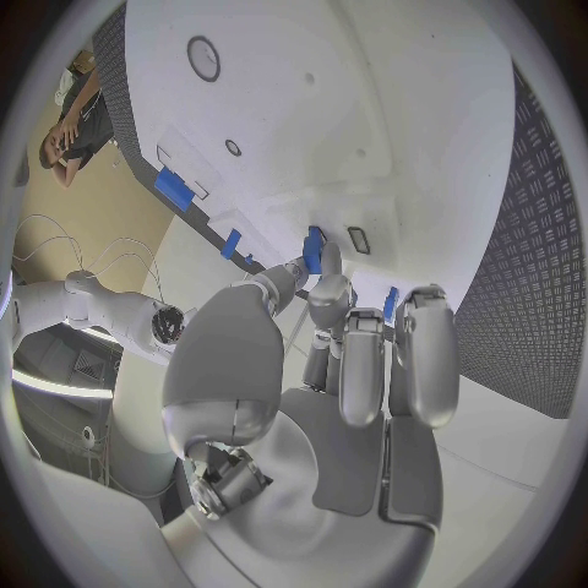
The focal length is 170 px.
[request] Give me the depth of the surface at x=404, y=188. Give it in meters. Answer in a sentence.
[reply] The surface at x=404, y=188 sits about 0.063 m away.
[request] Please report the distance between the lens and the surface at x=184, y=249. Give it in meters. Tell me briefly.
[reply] About 1.252 m.
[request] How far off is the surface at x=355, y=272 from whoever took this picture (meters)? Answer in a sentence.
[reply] The depth is 0.166 m.
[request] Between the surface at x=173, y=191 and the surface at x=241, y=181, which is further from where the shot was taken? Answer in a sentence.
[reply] My answer is the surface at x=173, y=191.
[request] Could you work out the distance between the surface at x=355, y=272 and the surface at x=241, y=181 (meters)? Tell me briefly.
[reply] 0.135 m
